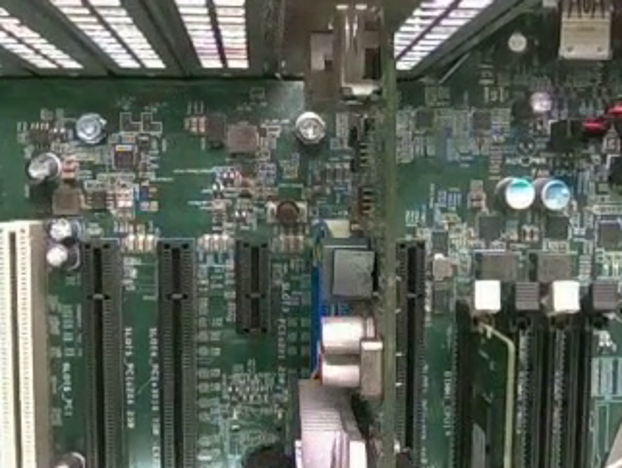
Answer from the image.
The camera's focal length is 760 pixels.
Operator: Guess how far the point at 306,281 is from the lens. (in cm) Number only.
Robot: 20.8
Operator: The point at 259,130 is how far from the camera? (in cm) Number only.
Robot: 20.6
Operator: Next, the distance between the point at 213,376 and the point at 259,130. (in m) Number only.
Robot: 0.068
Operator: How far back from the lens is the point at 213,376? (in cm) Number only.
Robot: 20.7
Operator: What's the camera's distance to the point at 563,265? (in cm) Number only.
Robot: 20.8
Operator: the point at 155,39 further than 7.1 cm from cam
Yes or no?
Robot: yes
